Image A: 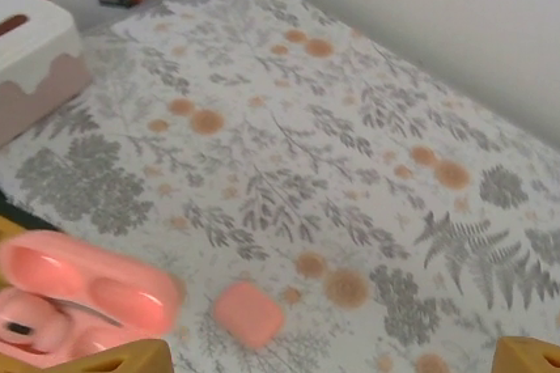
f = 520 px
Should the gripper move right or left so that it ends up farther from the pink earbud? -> right
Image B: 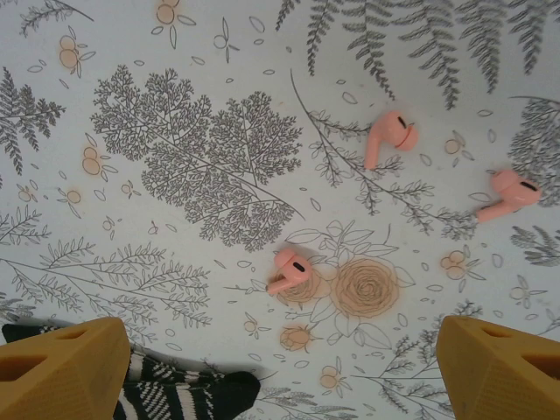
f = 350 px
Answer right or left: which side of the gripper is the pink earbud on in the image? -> right
